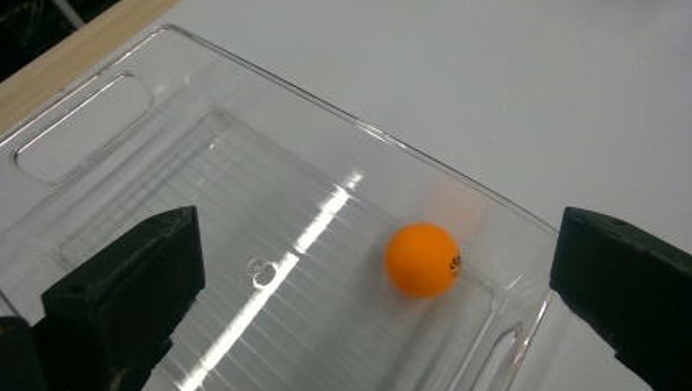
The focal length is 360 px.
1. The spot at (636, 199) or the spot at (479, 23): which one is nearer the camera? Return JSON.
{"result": "spot at (636, 199)"}
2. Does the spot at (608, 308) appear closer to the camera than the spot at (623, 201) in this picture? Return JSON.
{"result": true}
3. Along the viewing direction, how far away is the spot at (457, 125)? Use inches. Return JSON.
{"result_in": 10.6}
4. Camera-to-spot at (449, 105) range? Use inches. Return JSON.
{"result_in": 11.0}
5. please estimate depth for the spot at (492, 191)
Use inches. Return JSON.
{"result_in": 9.5}
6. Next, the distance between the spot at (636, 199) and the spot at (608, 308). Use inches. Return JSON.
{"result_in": 8.2}
